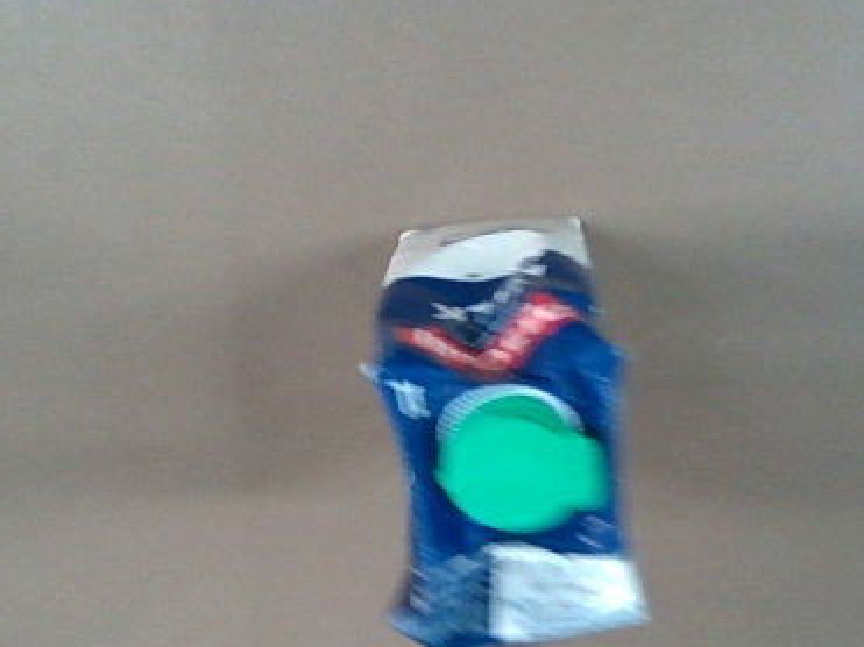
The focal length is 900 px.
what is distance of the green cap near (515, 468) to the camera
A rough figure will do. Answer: 21 centimetres
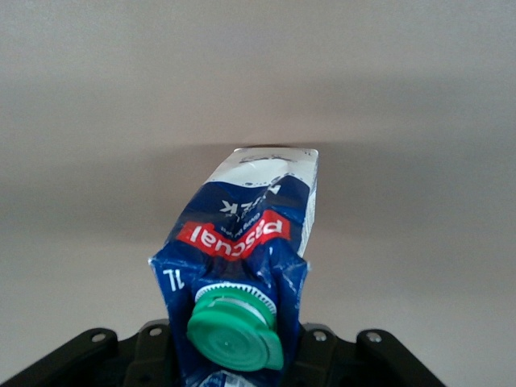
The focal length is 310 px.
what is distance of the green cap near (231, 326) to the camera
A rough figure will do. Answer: 10 centimetres
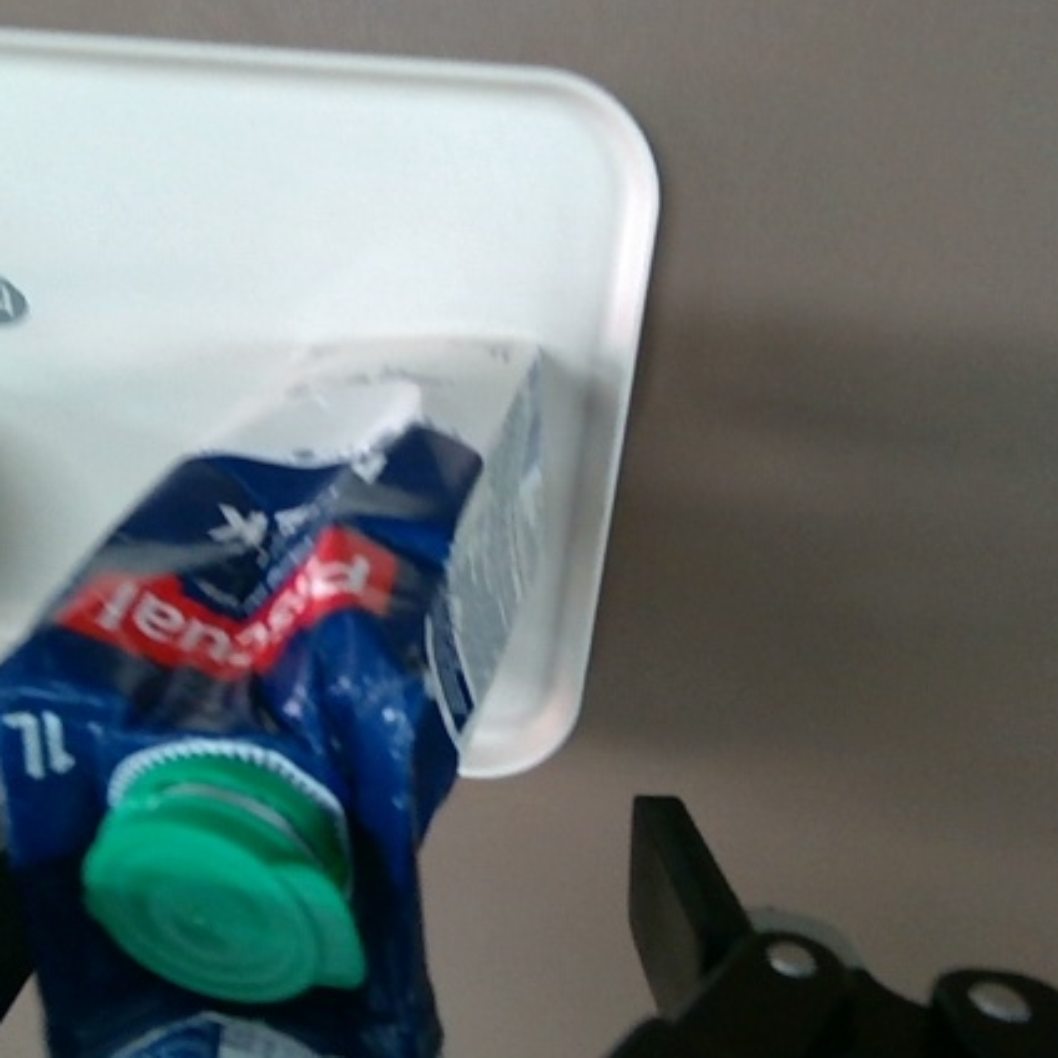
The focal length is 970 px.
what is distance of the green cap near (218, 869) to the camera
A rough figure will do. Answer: 11 centimetres
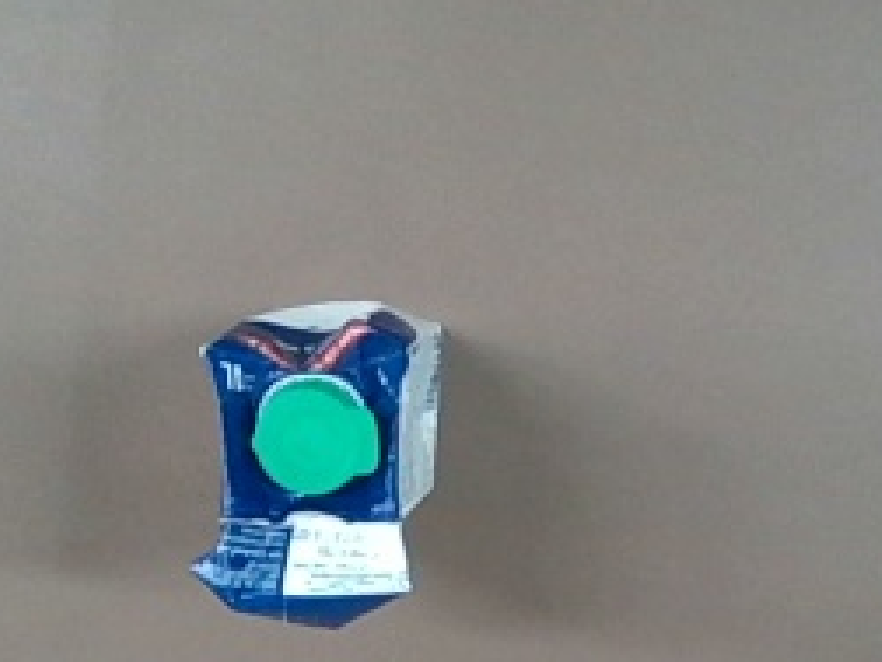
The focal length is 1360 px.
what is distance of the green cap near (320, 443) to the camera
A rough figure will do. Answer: 38 centimetres
